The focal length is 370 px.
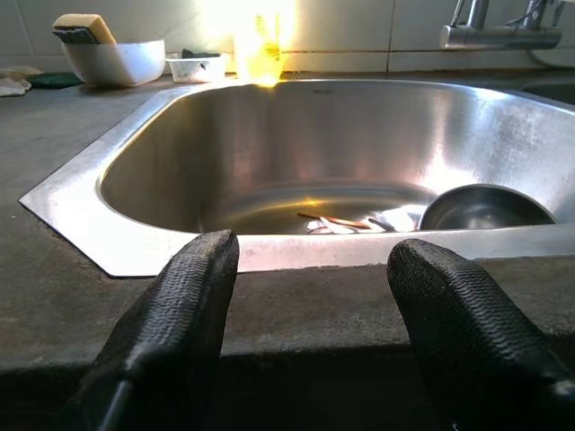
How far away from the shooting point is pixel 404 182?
59.6 centimetres

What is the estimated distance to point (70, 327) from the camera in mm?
114

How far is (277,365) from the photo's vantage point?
0.351 ft

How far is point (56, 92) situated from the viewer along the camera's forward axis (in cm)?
47.9

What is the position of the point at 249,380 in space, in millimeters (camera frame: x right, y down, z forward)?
(-12, 49, 109)

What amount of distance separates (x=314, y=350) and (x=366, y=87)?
52.5 centimetres

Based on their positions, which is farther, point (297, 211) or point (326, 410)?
point (297, 211)

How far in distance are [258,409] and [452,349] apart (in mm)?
71

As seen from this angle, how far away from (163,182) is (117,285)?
25.0cm

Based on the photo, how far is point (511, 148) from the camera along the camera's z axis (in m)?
0.458

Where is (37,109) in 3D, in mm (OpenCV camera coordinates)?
(-276, -116, 398)

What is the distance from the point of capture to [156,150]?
1.171 ft

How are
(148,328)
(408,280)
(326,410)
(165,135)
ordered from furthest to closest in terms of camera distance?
(165,135) > (326,410) > (408,280) > (148,328)

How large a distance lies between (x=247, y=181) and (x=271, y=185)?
4.5 cm

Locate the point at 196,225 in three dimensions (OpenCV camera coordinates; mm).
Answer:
(-124, 14, 483)

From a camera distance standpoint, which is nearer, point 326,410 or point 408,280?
point 408,280

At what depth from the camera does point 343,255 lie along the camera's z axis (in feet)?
0.478

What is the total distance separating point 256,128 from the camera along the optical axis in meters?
0.561

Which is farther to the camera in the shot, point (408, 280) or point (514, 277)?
point (514, 277)

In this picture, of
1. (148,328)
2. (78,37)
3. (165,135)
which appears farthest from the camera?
(78,37)

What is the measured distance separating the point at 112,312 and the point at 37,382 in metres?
0.026

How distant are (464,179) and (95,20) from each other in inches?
20.75

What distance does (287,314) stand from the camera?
0.117m
